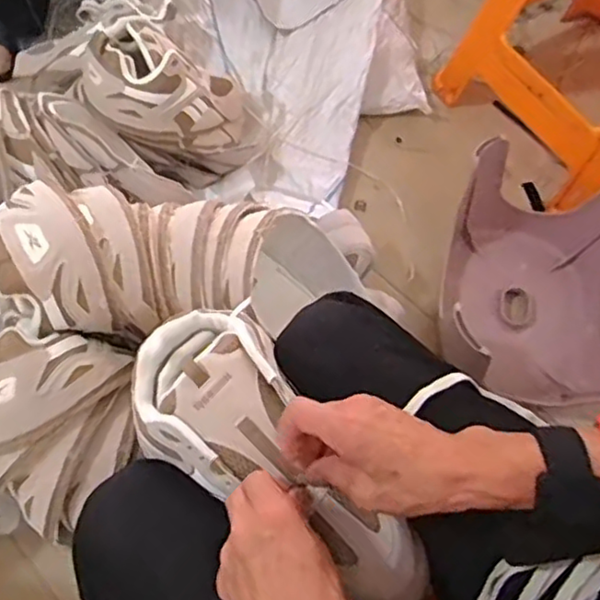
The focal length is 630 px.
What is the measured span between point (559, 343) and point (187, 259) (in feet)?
1.93

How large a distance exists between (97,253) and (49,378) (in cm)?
11.1

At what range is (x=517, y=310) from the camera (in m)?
0.94

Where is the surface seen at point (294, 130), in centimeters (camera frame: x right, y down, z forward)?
(-0.9, -27.4, 100.5)

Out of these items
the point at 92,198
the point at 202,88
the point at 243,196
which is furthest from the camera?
the point at 243,196

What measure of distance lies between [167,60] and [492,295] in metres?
0.57

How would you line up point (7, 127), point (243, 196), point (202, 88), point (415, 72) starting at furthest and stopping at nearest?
point (415, 72)
point (243, 196)
point (202, 88)
point (7, 127)

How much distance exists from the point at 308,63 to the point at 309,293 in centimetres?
49.3

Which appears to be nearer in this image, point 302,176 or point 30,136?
point 30,136

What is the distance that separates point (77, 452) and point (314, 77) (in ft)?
2.36

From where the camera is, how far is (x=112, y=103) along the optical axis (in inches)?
30.52

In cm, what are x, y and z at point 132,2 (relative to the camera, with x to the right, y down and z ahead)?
(-26.3, -47.1, 94.2)

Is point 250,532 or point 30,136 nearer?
point 250,532

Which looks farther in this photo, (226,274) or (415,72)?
(415,72)

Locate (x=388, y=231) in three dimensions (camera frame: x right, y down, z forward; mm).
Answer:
(135, -108, 996)

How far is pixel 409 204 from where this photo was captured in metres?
1.07

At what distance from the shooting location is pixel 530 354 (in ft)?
3.04

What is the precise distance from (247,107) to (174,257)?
19.20 inches

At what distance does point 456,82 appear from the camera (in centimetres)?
107.6

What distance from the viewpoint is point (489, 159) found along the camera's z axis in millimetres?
876

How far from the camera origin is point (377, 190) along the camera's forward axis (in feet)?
3.32

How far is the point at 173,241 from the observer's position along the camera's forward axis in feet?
1.92

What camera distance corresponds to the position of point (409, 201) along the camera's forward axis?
1071 millimetres
